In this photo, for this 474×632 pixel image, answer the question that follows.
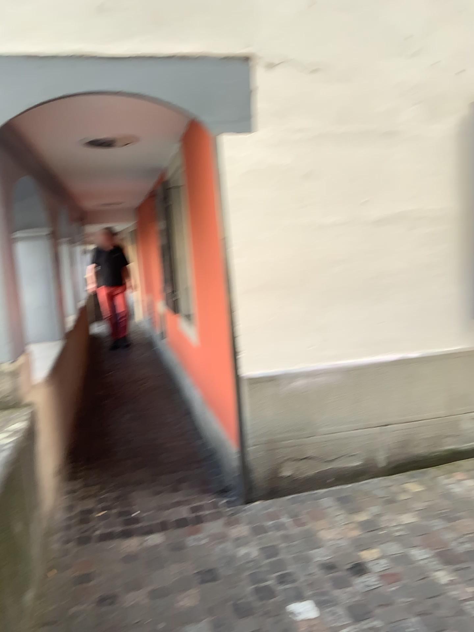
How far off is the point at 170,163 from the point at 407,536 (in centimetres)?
337

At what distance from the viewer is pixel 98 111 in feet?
9.32

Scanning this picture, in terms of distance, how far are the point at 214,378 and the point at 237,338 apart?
0.54 meters

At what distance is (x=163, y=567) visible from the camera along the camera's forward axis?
7.76 feet

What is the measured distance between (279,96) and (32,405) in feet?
6.63

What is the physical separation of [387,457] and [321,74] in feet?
7.14

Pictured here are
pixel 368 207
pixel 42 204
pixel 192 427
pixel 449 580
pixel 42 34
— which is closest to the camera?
pixel 449 580

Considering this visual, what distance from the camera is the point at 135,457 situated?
365 centimetres

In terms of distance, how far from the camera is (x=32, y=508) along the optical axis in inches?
93.8

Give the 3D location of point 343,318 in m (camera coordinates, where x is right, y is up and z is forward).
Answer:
(0.59, -0.02, 2.97)

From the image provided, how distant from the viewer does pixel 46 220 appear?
4820mm

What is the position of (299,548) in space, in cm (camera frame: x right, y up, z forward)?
(28, -108, 244)

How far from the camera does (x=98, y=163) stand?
166 inches

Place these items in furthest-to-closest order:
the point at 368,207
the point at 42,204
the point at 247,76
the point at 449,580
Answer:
the point at 42,204, the point at 368,207, the point at 247,76, the point at 449,580

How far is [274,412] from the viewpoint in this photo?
2889 mm

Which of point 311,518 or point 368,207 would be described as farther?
point 368,207

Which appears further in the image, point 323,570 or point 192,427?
point 192,427

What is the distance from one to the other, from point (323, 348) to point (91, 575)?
161cm

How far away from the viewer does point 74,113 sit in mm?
2842

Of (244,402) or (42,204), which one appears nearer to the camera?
(244,402)

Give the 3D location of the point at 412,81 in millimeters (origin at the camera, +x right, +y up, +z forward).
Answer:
(962, 1284, 2906)

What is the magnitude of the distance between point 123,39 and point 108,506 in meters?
2.45

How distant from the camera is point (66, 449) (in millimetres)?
3727
